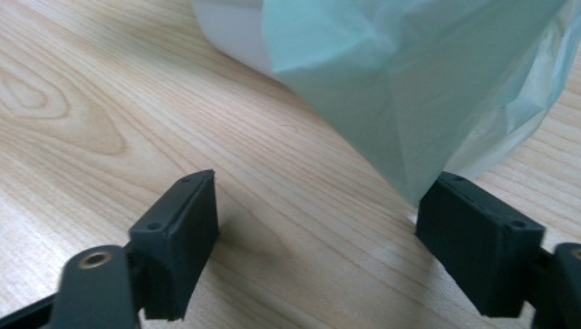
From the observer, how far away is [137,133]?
0.417 feet

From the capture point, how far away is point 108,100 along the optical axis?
0.137 meters

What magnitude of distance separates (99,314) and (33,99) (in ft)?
0.460

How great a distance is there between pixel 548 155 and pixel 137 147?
16.9 centimetres

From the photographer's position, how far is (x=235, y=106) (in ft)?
0.440

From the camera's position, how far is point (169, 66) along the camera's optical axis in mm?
148

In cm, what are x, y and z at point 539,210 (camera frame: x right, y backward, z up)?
(9.1, -10.8, -1.7)

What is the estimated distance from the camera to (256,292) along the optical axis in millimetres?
95

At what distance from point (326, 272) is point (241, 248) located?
3.0 cm

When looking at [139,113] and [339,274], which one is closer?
[339,274]

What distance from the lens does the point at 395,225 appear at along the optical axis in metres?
0.105

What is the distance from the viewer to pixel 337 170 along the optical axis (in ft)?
0.383

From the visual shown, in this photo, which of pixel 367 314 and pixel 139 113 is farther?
pixel 139 113

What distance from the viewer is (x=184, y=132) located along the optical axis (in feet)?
0.417

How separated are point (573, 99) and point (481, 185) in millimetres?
83

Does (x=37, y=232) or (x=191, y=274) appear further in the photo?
(x=37, y=232)

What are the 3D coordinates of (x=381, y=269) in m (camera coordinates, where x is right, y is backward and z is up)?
(0.030, -0.098, -0.035)
